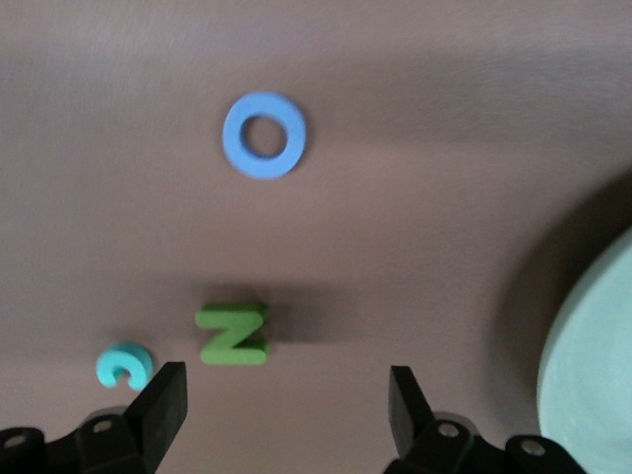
The surface at <546, 155> sits 16.8 cm from the camera.
In terms of distance to the camera, between the green plate near <608, 379> and the surface at <17, 441> the larger belongs to the green plate near <608, 379>.
Looking through the camera, the surface at <545, 172> is about 17.1 cm away.
From the lens, the surface at <455, 23> is about 15.1 cm away.
The range from the camera to the surface at <329, 448> is 22.6 cm.
Judging by eye, the surface at <302, 4> is 15.0 cm from the camera.
The depth of the surface at <34, 214> is 17.9 cm.
A straight line from the surface at <329, 448> to the green plate near <608, 379> would be 14.5 cm long.
